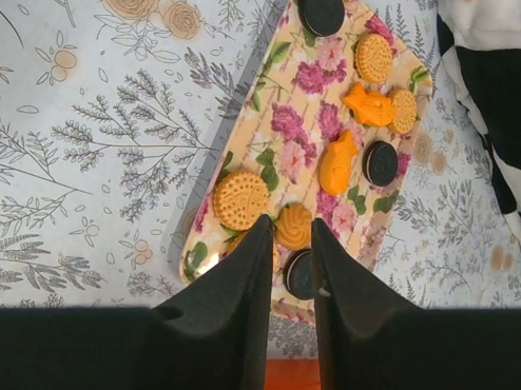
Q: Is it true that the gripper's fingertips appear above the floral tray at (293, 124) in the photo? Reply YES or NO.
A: NO
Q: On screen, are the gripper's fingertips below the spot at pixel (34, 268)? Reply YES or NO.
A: NO
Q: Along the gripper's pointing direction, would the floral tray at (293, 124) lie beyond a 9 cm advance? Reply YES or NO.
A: YES
